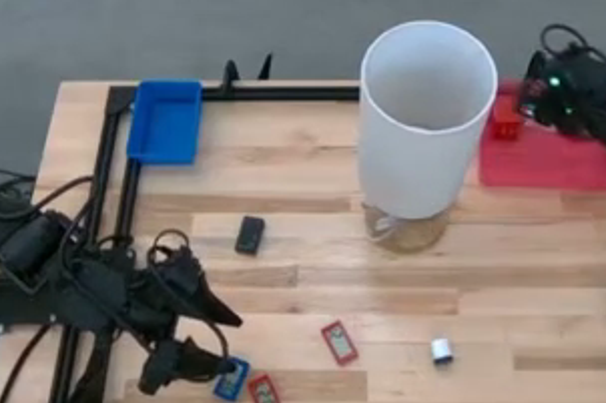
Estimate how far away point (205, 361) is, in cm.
69.1
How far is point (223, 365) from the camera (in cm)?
70.6
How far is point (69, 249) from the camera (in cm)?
65.5
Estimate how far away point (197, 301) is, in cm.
76.9
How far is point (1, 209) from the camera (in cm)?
67.3
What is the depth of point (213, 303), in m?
0.769
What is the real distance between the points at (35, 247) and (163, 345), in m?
0.166
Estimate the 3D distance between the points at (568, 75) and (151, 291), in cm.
58.2
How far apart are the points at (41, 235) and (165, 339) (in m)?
0.167
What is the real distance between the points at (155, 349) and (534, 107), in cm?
62.6
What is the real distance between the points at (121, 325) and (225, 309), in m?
0.125
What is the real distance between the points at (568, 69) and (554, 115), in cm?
14.5
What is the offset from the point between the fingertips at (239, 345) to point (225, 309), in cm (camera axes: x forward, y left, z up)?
1.9, 2.1, 3.9
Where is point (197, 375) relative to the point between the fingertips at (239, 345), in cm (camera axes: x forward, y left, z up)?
-5.0, 3.7, -2.0
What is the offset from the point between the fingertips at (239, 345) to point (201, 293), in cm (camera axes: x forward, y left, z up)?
1.0, 4.7, 6.0
